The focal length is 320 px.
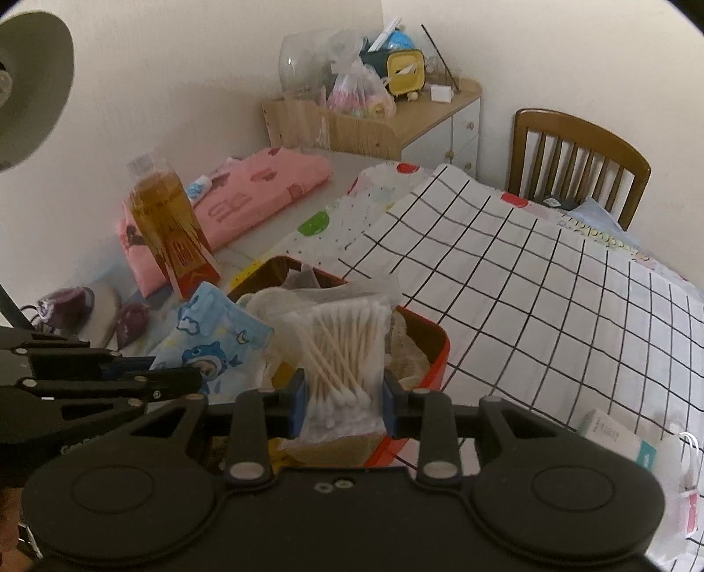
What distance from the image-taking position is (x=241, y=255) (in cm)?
42.4

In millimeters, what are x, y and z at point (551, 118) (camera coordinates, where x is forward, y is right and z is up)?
(713, 608, 535)

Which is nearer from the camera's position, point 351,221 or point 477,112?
point 351,221

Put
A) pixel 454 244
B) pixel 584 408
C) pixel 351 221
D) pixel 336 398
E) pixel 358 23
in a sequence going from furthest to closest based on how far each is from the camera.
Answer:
pixel 358 23
pixel 351 221
pixel 454 244
pixel 584 408
pixel 336 398

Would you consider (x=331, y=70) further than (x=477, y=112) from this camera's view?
No

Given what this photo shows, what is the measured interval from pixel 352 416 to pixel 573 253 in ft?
1.248

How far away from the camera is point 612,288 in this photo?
302 millimetres

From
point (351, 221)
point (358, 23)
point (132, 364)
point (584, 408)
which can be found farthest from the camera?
point (358, 23)

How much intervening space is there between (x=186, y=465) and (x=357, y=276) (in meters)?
0.322

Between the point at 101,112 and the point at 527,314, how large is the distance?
718mm

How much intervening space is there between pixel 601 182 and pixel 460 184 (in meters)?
0.694

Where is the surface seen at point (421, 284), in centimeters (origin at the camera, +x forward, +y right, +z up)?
(34.8, 8.3, 1.7)

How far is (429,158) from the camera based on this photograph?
68.4 cm

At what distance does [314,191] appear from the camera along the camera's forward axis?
50.8 centimetres

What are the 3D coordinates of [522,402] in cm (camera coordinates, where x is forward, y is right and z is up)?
(24.3, 15.2, -8.8)

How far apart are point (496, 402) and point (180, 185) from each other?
347 mm

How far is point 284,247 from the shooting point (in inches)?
16.43

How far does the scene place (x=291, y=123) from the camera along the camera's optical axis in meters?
0.631

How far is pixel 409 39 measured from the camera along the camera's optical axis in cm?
80.2

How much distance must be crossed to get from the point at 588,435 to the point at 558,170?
0.970m

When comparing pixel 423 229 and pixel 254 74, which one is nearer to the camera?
pixel 423 229

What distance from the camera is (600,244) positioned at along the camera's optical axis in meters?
0.355

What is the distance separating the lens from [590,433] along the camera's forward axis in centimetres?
19.1
